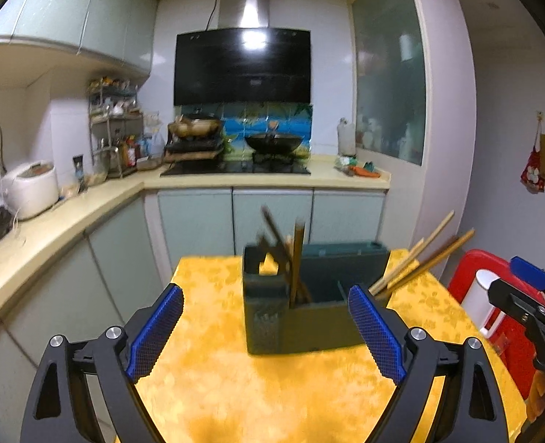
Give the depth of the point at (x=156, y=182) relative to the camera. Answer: That's 0.949 m.
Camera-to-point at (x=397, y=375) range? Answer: Roughly 0.057 m.
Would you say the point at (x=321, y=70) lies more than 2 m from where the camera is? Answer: no
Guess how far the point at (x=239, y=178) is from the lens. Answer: I'd estimate 0.981 m.
